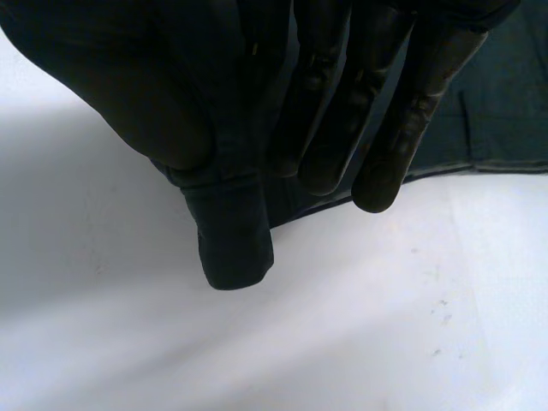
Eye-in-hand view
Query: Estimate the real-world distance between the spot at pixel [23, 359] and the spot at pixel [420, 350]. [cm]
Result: I'd say 22.5 centimetres.
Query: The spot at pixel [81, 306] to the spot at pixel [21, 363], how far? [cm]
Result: Around 3.3 centimetres, point to point.
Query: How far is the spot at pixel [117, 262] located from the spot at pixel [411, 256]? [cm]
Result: I'd say 18.4 centimetres.
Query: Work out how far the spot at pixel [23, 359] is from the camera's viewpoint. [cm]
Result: 14.8 centimetres or so.
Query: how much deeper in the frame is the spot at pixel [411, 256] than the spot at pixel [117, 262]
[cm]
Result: Looks like 7.0 centimetres.
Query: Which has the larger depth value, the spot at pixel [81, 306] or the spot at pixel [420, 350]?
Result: That would be the spot at pixel [420, 350].
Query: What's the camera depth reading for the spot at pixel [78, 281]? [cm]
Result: Estimated at 15.5 centimetres.
